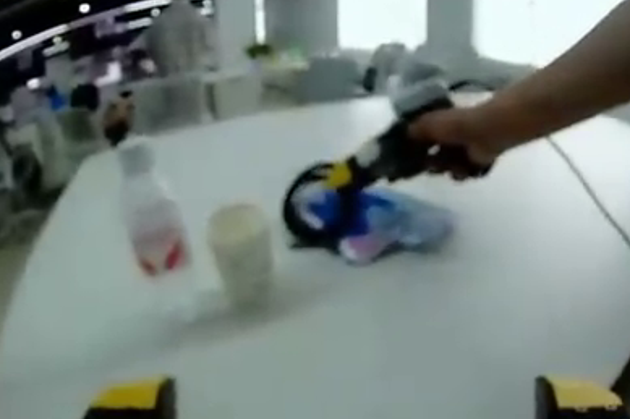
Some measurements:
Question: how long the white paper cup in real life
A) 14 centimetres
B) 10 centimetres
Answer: B

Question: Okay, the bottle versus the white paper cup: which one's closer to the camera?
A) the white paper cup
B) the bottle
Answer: B

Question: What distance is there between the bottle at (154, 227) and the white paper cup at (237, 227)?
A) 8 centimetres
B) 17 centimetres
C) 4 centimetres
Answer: A

